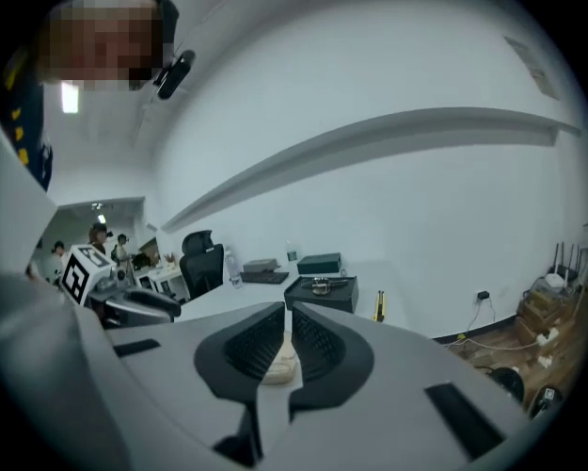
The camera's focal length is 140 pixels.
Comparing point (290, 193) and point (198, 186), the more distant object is point (198, 186).
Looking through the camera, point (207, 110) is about 970 mm away.
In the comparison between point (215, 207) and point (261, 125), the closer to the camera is point (261, 125).
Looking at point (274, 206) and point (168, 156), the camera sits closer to point (274, 206).
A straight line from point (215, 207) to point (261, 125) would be 911 mm long.
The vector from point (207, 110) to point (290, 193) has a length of 1225 mm.
